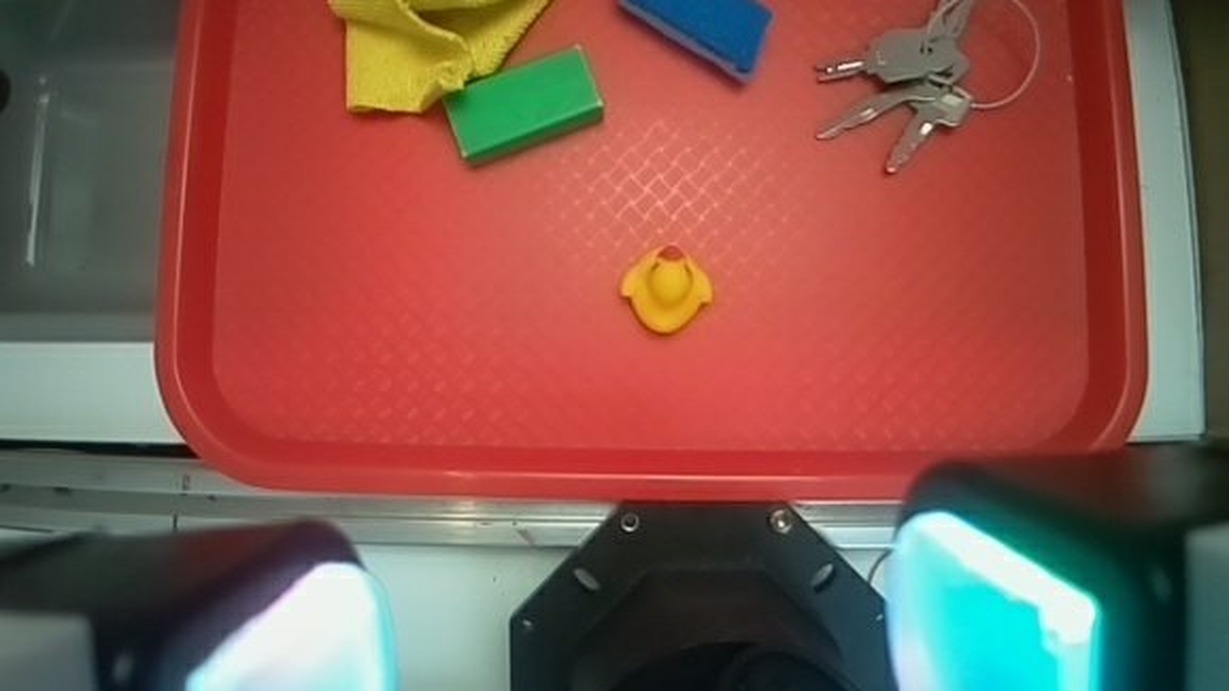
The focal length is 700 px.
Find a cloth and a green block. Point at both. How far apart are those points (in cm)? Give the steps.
Cloth: at (443, 3), depth ≈ 26.3 cm
Green block: at (524, 103), depth ≈ 27.9 cm
Gap across the image ≈ 4.4 cm
Depth gap = 27.9 − 26.3 = 1.6 cm
Total distance = √(gap across the image² + depth gap²) = √(4.4² + 1.6²) = 4.7 cm
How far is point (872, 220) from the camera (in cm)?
29.2
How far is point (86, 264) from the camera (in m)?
0.28
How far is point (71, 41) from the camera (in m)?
0.29
